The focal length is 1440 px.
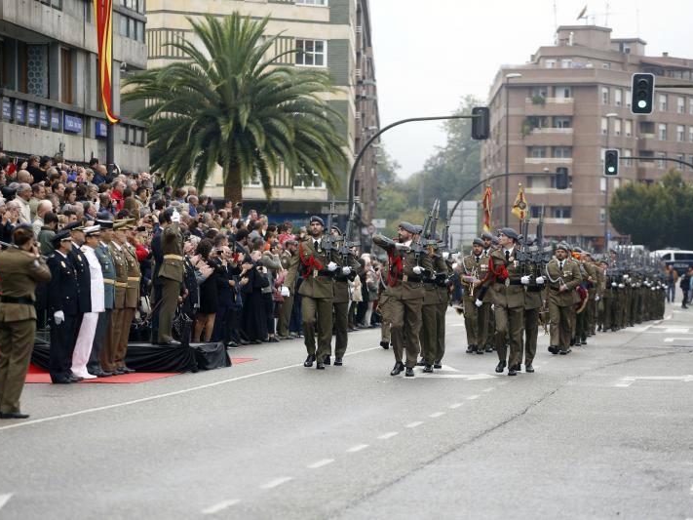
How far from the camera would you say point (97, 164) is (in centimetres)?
2809

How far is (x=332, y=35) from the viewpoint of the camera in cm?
6793

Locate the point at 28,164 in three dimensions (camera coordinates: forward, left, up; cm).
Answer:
(2458, 545, 164)

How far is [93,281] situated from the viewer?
17794mm

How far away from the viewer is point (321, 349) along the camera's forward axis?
20.1 meters

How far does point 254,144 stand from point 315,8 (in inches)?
1049

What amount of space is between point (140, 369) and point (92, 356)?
133 centimetres

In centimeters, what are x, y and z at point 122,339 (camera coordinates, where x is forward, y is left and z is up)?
(1894, 296, -104)

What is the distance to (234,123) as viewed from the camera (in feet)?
137

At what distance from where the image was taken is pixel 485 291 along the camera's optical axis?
813 inches

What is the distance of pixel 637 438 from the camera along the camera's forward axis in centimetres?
1275

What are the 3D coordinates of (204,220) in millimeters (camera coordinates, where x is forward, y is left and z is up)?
(26066, 2583, 708)

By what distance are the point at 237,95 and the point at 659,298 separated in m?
17.5

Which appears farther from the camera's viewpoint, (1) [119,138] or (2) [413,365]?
(1) [119,138]

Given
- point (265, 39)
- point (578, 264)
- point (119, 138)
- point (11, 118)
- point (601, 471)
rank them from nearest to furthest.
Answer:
point (601, 471), point (578, 264), point (11, 118), point (119, 138), point (265, 39)

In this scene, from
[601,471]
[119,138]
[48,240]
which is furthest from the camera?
[119,138]

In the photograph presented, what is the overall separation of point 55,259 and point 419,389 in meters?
4.62

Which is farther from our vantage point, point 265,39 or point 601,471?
point 265,39

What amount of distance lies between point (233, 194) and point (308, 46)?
86.0ft

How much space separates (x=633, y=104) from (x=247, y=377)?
14432 millimetres

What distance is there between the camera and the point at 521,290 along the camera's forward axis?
20.1 metres

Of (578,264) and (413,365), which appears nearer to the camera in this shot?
(413,365)

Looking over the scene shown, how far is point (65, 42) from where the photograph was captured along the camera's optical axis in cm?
3851
